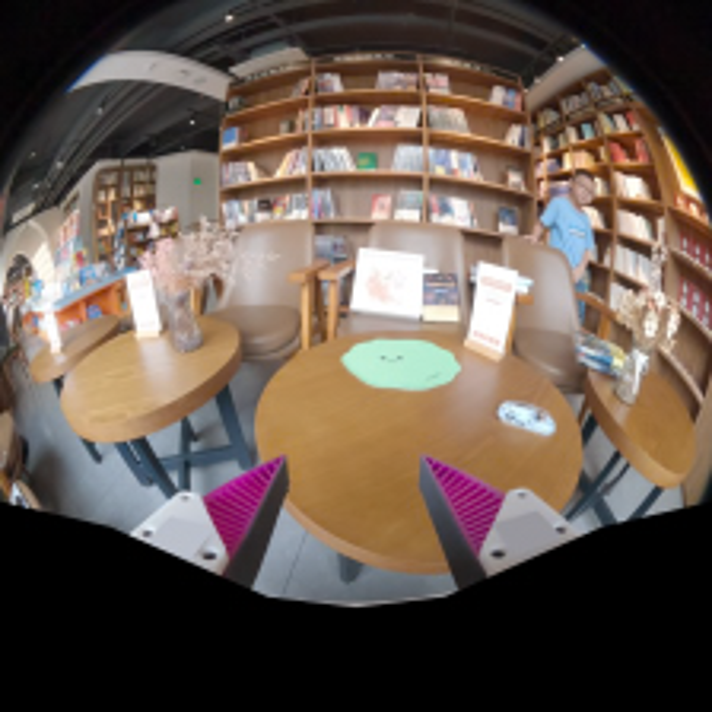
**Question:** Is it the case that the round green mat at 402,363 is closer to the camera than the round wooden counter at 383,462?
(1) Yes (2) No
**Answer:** 2

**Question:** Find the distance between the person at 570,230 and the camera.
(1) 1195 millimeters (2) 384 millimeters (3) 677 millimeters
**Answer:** 1

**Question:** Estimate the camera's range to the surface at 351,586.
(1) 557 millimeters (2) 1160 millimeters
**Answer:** 1

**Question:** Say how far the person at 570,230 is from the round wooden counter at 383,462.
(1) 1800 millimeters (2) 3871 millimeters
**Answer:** 1

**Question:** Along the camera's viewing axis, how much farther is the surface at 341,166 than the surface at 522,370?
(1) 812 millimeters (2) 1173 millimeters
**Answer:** 2

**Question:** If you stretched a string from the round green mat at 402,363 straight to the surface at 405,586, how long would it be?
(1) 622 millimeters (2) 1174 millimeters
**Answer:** 1

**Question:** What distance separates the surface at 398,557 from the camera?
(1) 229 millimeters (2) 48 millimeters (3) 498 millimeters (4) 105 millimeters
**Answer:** 1

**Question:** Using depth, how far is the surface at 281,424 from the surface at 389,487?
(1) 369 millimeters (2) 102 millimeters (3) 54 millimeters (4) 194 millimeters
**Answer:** 4

